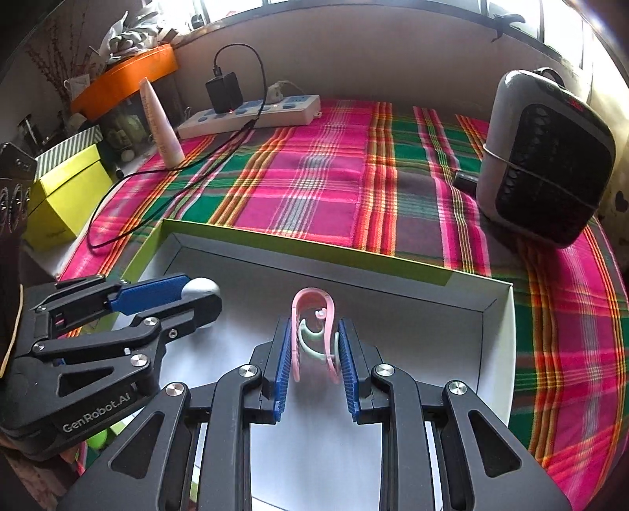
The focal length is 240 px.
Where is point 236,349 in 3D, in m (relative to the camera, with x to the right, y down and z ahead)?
(-0.046, 0.051, 0.134)

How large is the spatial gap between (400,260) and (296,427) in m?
0.10

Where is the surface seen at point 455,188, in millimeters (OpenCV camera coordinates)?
(132, -70, 187)

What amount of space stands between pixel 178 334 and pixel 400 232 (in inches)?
6.25

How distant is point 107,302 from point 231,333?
3.22 inches

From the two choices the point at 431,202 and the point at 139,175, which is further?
the point at 139,175

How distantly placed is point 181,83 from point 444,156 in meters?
0.58

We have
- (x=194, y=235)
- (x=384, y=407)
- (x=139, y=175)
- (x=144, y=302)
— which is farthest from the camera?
(x=139, y=175)

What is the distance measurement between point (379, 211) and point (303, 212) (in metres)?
0.06

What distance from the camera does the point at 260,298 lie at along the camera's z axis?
0.497 ft

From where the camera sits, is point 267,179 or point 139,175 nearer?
point 267,179

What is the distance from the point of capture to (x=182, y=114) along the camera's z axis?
1.467 feet

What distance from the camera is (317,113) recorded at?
0.32 m

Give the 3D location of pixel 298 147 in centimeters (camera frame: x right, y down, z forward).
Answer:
(-1.5, -13.4, 25.7)

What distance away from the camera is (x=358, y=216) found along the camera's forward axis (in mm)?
183

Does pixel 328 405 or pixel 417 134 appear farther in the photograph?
pixel 417 134

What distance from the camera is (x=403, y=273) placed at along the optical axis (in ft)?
0.39

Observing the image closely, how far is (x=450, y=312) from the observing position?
127 mm

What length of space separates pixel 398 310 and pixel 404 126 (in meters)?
0.27

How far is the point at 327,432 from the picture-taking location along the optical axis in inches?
4.01

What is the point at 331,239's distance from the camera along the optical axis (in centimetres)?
17.3

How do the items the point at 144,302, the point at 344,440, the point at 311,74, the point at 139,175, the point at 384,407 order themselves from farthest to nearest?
the point at 311,74, the point at 139,175, the point at 144,302, the point at 344,440, the point at 384,407

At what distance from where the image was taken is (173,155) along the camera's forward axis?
279 millimetres
